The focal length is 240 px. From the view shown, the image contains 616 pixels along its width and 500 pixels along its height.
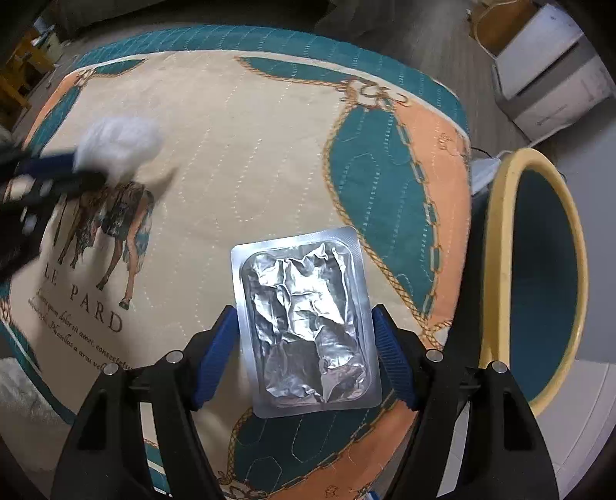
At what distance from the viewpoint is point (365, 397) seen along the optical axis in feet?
0.332

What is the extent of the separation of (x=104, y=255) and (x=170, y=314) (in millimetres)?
63

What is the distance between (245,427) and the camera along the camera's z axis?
107 mm

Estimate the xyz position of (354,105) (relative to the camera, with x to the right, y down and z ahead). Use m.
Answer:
(0.034, -0.099, 0.135)

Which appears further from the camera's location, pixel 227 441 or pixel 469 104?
pixel 469 104

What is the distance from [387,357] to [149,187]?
0.504 ft

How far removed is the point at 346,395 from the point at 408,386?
0.161 ft

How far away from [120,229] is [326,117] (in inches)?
5.90

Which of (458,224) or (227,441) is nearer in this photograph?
(227,441)

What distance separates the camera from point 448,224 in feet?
0.432

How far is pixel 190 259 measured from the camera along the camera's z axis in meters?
0.121

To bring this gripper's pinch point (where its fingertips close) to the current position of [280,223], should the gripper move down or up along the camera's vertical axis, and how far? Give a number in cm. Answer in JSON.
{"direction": "up", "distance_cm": 5.2}

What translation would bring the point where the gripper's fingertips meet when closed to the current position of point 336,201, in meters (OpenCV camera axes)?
(0.017, -0.065, 0.000)

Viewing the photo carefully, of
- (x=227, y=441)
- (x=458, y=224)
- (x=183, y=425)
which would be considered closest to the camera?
(x=183, y=425)

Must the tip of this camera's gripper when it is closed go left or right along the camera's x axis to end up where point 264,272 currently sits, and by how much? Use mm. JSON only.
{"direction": "left", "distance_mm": 20}

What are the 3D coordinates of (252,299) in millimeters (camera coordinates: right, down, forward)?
(-24, 22, 106)

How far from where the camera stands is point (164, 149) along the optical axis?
11.8cm

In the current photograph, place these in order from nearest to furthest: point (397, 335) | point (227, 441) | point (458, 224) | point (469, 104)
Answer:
point (397, 335), point (227, 441), point (458, 224), point (469, 104)

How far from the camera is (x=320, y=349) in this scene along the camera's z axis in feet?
0.332

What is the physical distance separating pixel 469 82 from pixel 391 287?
850mm

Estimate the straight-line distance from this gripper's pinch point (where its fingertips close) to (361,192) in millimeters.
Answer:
78

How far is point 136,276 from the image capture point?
11.6 cm

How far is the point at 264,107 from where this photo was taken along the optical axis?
13.4 centimetres

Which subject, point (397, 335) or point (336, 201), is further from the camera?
point (336, 201)

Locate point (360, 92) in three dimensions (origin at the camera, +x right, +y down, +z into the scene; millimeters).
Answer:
(39, -112, 135)

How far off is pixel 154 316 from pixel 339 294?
0.107 m

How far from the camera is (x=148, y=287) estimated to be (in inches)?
4.59
